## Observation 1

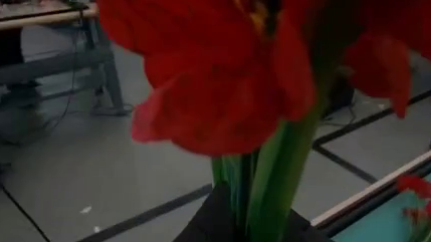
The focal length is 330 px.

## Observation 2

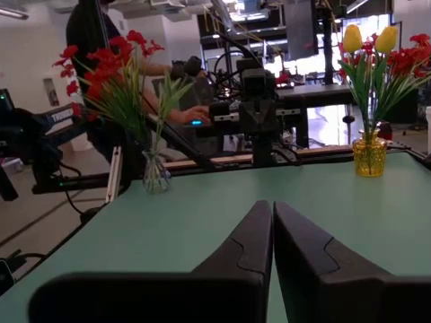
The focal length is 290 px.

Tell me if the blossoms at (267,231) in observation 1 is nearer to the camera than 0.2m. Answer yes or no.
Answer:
yes
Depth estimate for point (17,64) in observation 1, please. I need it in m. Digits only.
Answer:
2.27
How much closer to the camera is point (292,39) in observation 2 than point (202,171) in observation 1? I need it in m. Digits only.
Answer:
0.67
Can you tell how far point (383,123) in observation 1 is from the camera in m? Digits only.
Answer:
2.52
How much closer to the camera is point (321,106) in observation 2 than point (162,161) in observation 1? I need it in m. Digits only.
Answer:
0.96
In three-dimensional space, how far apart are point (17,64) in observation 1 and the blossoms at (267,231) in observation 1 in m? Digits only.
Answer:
2.64
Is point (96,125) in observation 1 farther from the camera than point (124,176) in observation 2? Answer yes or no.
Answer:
yes
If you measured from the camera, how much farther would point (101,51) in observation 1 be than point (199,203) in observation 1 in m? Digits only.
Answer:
0.79
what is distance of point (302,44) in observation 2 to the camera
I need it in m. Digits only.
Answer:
1.25
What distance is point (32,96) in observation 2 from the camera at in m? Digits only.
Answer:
5.21
